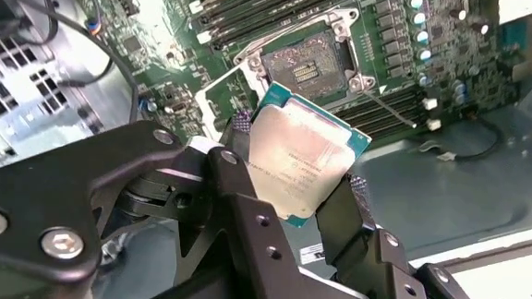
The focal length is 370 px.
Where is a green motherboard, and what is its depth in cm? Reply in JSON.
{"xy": [408, 38], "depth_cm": 28.3}
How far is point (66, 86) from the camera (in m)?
0.323
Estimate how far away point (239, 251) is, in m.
0.078
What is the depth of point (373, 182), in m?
0.309
